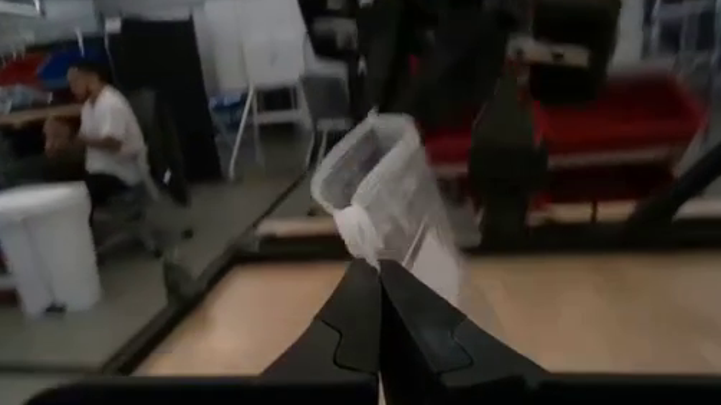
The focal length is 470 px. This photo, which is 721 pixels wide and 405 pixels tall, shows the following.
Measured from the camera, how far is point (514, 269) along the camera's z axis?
1.810ft

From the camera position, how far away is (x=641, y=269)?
1.717 ft

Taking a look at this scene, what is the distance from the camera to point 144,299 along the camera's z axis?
2380 millimetres

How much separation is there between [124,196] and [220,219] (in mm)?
822

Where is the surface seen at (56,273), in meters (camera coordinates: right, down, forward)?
(-1.539, 0.360, 2.261)

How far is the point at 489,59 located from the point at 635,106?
198.2 cm

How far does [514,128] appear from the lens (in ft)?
1.777

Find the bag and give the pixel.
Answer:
(384, 191)

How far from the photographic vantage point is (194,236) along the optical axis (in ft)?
10.507

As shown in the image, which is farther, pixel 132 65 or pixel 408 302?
pixel 132 65

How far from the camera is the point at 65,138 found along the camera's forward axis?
299.7cm

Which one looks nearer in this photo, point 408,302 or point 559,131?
point 408,302

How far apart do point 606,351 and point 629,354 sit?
16 mm

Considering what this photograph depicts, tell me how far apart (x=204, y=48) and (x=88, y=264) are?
3.186 m

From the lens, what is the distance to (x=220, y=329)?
47.9cm

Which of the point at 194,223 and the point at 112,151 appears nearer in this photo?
the point at 112,151

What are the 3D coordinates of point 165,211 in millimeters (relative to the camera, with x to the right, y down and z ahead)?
(-1629, 78, 3801)

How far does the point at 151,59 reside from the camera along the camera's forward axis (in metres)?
4.119
